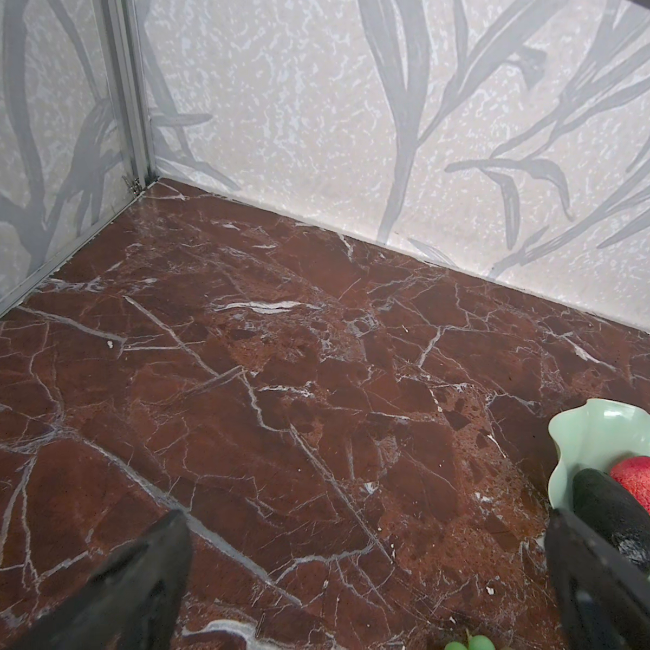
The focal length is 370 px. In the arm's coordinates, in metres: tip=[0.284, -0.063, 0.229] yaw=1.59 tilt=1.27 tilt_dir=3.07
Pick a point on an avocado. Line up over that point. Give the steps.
Avocado: at (608, 508)
Where the gripper would land: (271, 649)
Error right in the picture ≈ 0.272 m
Error up in the picture ≈ 0.088 m
Picture right, in the arm's axes = (cos(yaw), sin(yaw)) = (cos(1.59), sin(1.59)) = (-0.019, 1.000)
Picture up, in the arm's axes = (-sin(yaw), cos(yaw)) = (-1.000, -0.019)
Move = error right · picture right + error up · picture up = 0.272 · (-0.019, 1.000) + 0.088 · (-1.000, -0.019) = (-0.093, 0.270) m
New position = tip + move = (0.284, -0.063) + (-0.093, 0.270) = (0.191, 0.207) m
Distance to move = √((-0.093)² + 0.270²) = 0.286 m
Lined up already (within 0.02 m)? 0.286 ≥ 0.02, so no
